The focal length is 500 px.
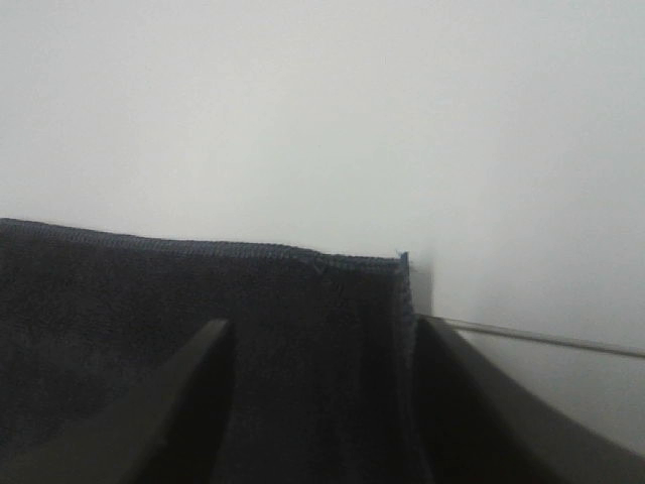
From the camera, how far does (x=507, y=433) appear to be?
0.238ft

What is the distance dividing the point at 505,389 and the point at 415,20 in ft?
0.552

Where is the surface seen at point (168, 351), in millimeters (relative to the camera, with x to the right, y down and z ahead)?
(-57, 47, 189)

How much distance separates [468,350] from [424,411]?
0.020 metres

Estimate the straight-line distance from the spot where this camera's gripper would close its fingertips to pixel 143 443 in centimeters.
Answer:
5.7

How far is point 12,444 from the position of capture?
19.6 centimetres

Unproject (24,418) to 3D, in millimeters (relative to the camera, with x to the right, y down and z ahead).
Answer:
(-117, 76, 200)

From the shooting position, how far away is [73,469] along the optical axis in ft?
0.204

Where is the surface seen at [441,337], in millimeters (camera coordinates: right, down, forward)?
(25, 23, 105)

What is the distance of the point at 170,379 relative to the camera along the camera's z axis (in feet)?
0.288

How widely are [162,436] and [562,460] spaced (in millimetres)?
54

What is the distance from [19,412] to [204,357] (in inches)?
5.99

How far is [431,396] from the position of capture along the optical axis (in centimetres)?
10.5

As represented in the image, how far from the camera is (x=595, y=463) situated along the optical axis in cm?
6.4

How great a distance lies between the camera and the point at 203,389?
0.306ft

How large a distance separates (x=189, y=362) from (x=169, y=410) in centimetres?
1.6

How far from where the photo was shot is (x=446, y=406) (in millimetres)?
96

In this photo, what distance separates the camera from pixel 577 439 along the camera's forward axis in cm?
7.1
